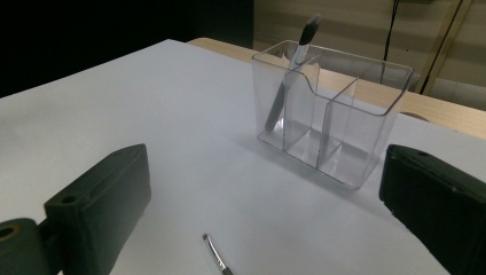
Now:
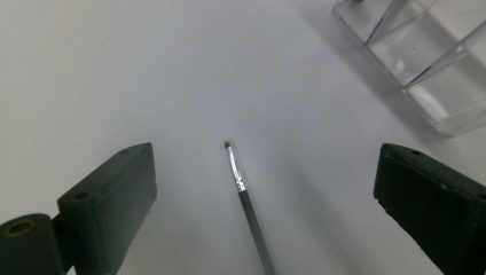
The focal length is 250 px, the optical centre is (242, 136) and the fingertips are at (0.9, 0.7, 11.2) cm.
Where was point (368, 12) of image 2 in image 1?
[277, 133]
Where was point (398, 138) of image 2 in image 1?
[325, 198]
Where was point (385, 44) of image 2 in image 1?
[294, 147]
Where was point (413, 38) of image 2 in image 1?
[308, 141]
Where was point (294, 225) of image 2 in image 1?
out of view
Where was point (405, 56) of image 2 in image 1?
[306, 151]
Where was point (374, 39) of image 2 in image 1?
[287, 147]
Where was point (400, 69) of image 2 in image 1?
[306, 157]
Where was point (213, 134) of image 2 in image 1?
[194, 230]
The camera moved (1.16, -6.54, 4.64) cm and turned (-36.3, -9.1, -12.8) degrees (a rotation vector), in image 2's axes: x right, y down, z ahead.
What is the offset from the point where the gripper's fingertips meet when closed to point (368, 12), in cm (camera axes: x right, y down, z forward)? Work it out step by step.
Same point in image 1: (277, 133)
Lens distortion: small
With the camera's turn undone = (277, 133) rotated by (36.3, 9.1, 12.8) degrees = (355, -38)
Parallax in y = -38 − 12 = -50 px
Pixels from centre = -38 − 136 = -174 px
Depth = (focal length × move down − pixels from centre × move ahead) ÷ parallax = (250 × (-6.54) − (-174) × 4.64) ÷ (-50) = (-1635 − (-807.36)) ÷ (-50) = -827.64 ÷ (-50) = 16.6 cm
Right of the camera = (x − centre x) × depth ÷ focal length = (368 − 242) × 16.6 ÷ 250 = 8.4 cm
Down from the camera = (y − centre y) × depth ÷ focal length = (12 − 136) × 16.6 ÷ 250 = -8.2 cm
From the fingertips = (right, down, depth) − fingertips = (8.4, -8.2, 16.6) − (0.9, 0.7, 11.2) = (7.5, -8.9, 5.4) cm
Between the fingers? no
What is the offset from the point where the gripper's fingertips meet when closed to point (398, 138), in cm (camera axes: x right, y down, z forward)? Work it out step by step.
Same point in image 1: (325, 198)
Lens distortion: small
With the camera's turn undone = (325, 198) rotated by (36.3, 9.1, 12.8) degrees = (377, 57)
Parallax in y = 57 − 138 = -81 px
Pixels from centre = 57 − 136 = -79 px
Depth = (focal length × move down − pixels from centre × move ahead) ÷ parallax = (250 × (-6.54) − (-79) × 4.64) ÷ (-81) = (-1635 − (-366.56)) ÷ (-81) = -1268.44 ÷ (-81) = 15.7 cm
Right of the camera = (x − centre x) × depth ÷ focal length = (398 − 242) × 15.7 ÷ 250 = 9.8 cm
Down from the camera = (y − centre y) × depth ÷ focal length = (138 − 136) × 15.7 ÷ 250 = 0.1 cm
From the fingertips = (right, down, depth) − fingertips = (9.8, 0.1, 15.7) − (0.9, 0.7, 11.2) = (8.9, -0.6, 4.5) cm
Between the fingers? no
